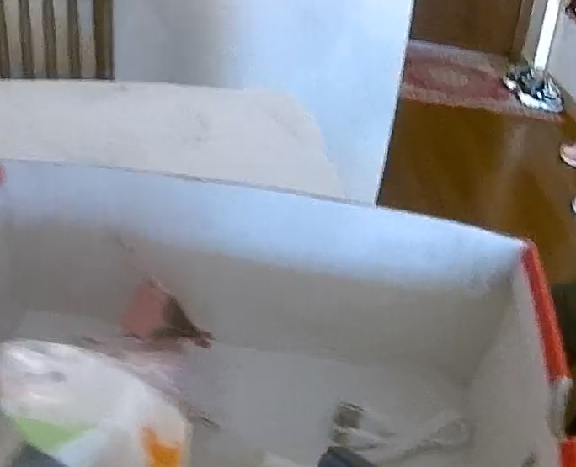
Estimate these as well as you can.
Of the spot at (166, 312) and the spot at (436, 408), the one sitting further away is the spot at (436, 408).
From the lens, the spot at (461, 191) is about 2.0m away.
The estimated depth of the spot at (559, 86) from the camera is 2.7m.
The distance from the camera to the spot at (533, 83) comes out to 2.6m.
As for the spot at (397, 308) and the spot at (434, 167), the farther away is the spot at (434, 167).
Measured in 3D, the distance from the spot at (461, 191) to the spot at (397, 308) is 1.8m.
